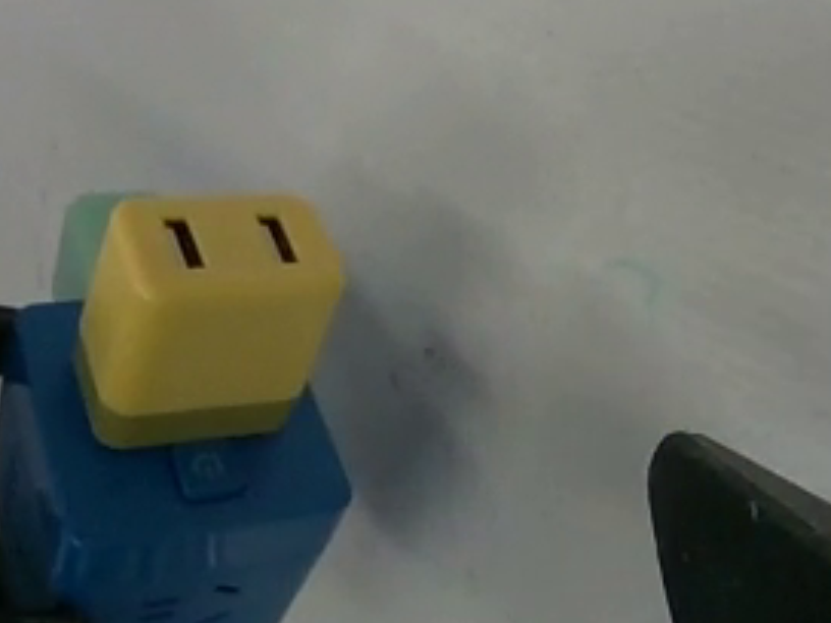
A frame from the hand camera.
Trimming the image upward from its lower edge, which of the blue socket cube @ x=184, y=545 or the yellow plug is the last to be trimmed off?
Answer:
the yellow plug
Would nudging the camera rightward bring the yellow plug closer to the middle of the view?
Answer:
no
